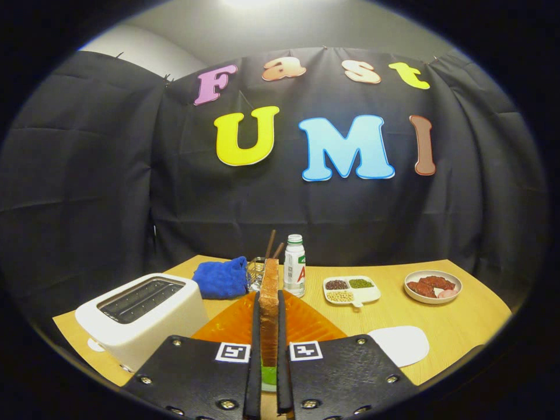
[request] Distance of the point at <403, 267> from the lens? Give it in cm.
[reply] 58.6 cm
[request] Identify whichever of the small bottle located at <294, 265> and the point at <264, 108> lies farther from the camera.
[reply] the point at <264, 108>
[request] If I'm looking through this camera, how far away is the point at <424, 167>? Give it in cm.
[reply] 57.1 cm
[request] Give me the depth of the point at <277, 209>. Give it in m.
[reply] 0.718 m
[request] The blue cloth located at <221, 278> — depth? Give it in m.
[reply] 0.463 m
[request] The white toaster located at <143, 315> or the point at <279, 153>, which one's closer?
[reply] the white toaster located at <143, 315>
